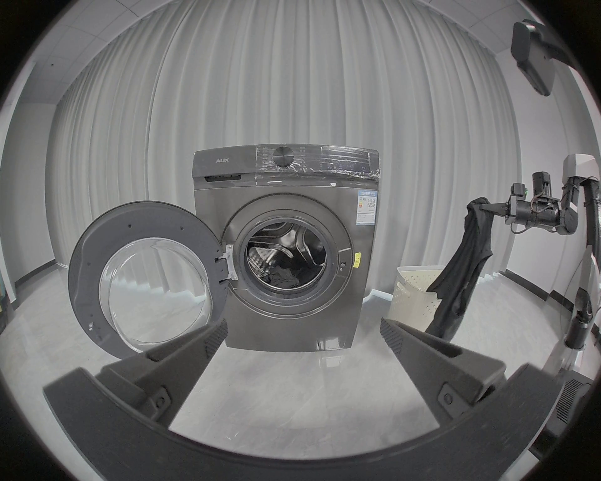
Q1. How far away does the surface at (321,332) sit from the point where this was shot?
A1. It's roughly 63.6 centimetres from the lens.

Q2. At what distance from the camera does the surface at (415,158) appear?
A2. Maybe 80.8 centimetres.

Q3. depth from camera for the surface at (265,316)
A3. Roughly 60.2 centimetres from the viewpoint.

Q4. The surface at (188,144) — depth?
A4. It's 75.9 centimetres away.

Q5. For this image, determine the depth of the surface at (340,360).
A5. Around 63.2 centimetres.

